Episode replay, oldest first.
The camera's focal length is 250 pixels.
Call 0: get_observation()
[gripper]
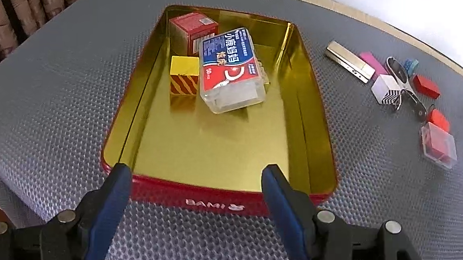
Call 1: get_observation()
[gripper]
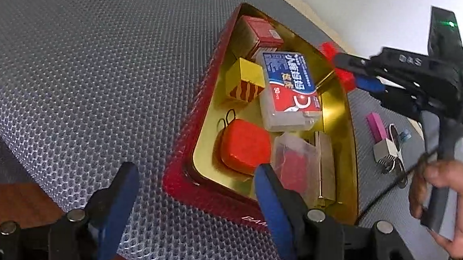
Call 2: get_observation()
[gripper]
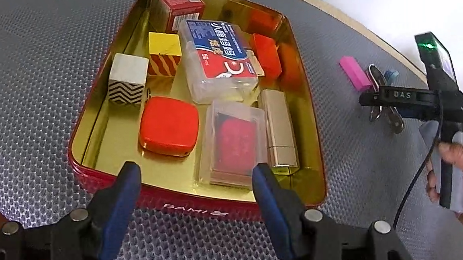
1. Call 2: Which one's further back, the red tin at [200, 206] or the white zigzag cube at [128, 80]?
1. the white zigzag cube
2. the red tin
1. the white zigzag cube
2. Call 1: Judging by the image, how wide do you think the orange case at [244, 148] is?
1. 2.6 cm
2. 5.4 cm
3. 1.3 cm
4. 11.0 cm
2. 5.4 cm
